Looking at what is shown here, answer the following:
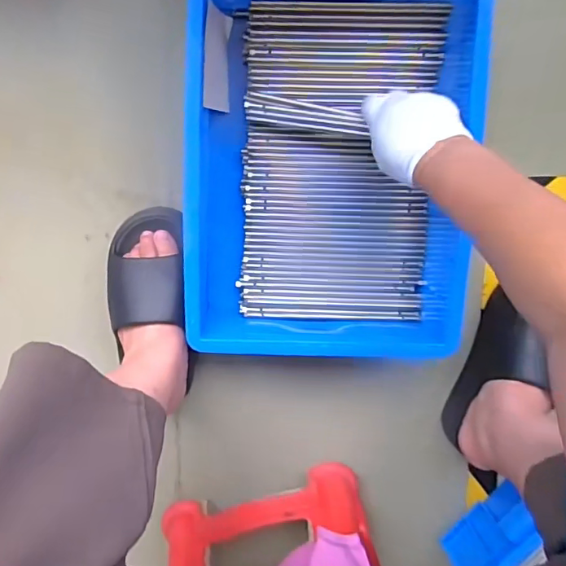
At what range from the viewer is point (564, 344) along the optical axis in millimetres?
352

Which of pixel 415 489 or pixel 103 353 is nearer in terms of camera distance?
pixel 103 353

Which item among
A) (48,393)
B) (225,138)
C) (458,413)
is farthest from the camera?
(458,413)

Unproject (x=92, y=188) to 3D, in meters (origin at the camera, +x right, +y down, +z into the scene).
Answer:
(-0.253, -0.125, 0.632)

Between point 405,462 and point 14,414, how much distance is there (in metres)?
0.59

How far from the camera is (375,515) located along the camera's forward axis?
2.589ft

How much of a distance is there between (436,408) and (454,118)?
41.9 centimetres

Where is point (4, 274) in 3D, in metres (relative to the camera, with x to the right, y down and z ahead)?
(-0.384, -0.012, 0.655)

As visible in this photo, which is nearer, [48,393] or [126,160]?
[48,393]

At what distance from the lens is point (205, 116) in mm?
614

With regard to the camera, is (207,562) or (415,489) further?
(415,489)

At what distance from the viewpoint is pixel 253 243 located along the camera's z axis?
63.6cm

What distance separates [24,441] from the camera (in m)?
0.34

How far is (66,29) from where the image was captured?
58.6 centimetres

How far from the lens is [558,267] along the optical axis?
0.36 meters

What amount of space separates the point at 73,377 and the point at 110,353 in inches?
10.08

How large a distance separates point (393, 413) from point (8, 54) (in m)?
0.73

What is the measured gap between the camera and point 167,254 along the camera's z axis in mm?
594

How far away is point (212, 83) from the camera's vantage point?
1.957 feet

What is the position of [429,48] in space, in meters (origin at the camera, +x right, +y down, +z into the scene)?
(0.169, -0.279, 0.601)

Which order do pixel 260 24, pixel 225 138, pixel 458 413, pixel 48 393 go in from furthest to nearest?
1. pixel 458 413
2. pixel 225 138
3. pixel 260 24
4. pixel 48 393

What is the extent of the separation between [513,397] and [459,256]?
16.9 cm

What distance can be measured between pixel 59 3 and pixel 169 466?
0.64 meters
